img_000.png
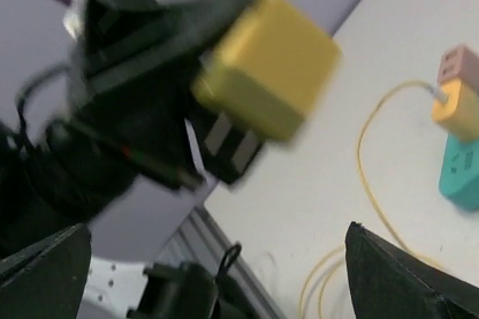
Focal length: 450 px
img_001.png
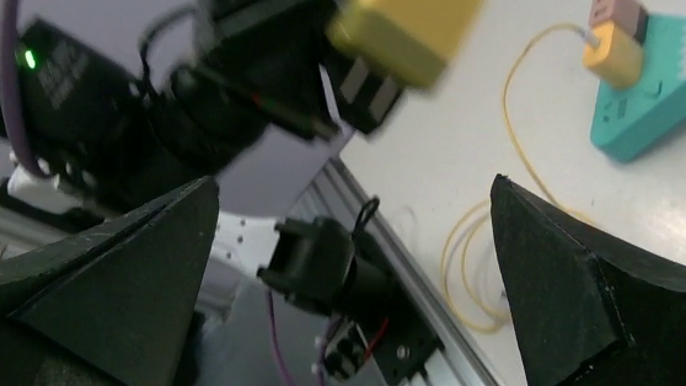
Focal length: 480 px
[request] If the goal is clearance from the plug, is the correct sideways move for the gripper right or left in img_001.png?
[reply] left
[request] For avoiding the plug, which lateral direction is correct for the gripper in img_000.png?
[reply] left
